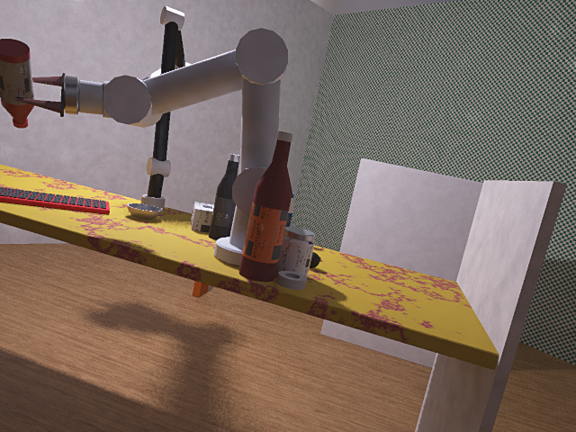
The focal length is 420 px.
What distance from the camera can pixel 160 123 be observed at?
4.424 feet

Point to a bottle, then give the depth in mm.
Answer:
(15, 80), 850 mm

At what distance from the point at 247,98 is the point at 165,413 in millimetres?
1154

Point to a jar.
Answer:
(296,250)

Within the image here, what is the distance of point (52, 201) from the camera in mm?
1085

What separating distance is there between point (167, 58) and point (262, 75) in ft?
2.11

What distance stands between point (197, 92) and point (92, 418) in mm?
1123

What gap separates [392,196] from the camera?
7.341ft

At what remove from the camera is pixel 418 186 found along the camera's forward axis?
7.216ft

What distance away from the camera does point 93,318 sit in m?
2.03

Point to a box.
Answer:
(202, 217)

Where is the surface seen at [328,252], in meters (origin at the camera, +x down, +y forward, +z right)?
(0.110, 1.251, 0.121)

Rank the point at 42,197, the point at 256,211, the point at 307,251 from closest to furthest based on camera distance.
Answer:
the point at 256,211 < the point at 307,251 < the point at 42,197

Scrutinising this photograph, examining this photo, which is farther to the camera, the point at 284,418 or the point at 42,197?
the point at 284,418

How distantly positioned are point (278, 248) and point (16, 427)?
1.07 m

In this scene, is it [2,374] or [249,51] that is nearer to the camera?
[249,51]

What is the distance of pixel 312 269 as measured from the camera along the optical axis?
3.333 feet

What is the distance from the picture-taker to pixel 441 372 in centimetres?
112.9

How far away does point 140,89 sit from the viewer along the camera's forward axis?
941 millimetres

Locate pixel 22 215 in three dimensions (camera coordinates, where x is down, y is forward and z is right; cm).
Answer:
(-0.1, 95.2, -61.0)
